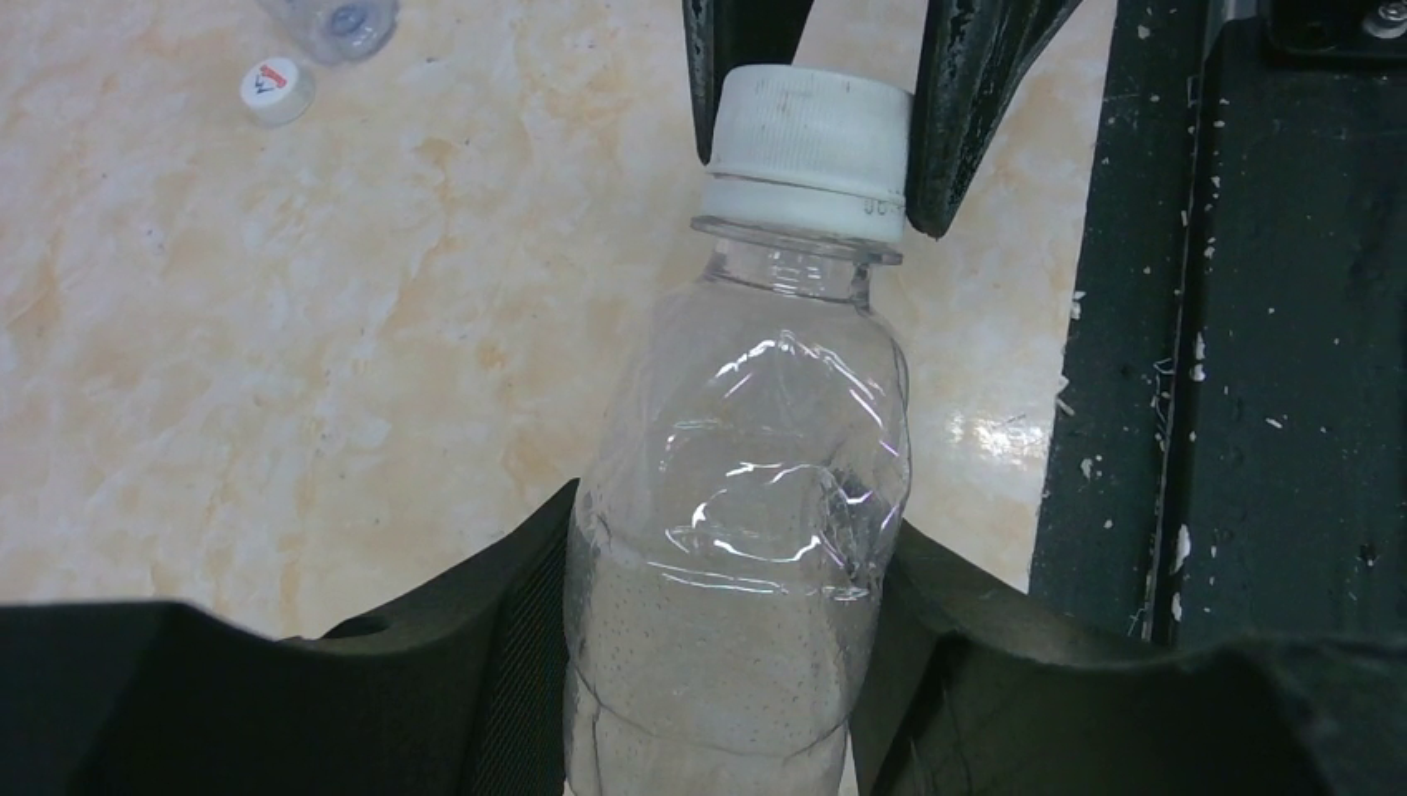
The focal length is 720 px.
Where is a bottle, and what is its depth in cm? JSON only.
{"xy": [745, 485], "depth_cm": 9.2}
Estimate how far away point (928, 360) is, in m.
0.252
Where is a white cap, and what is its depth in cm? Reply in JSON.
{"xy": [813, 125], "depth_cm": 9.2}
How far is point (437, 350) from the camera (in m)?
0.289
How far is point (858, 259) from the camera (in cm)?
9.8
